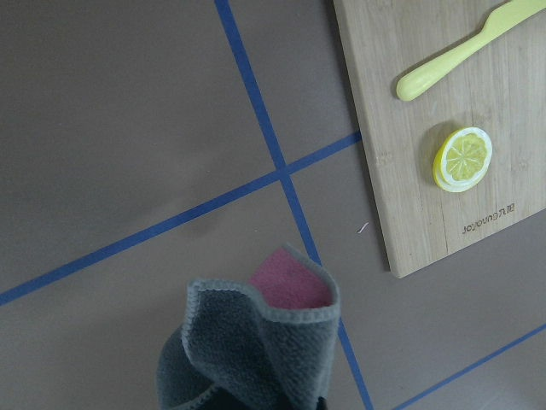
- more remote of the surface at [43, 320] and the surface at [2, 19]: The surface at [43, 320]
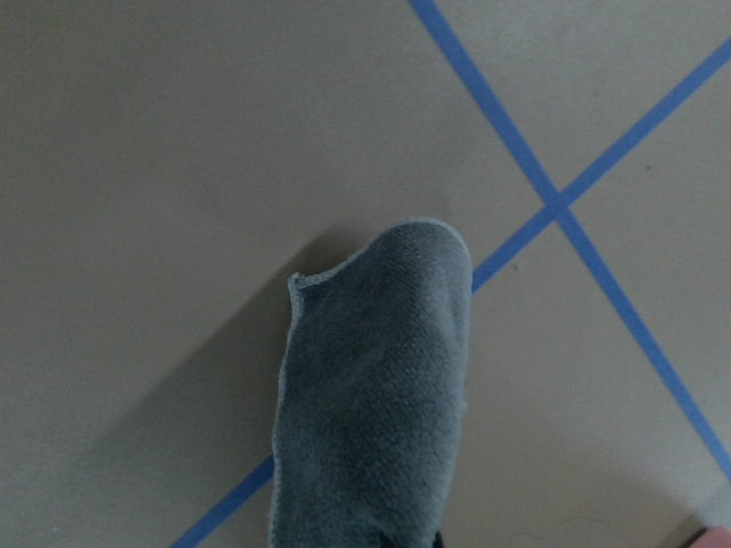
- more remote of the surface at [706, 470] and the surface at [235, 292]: The surface at [706, 470]
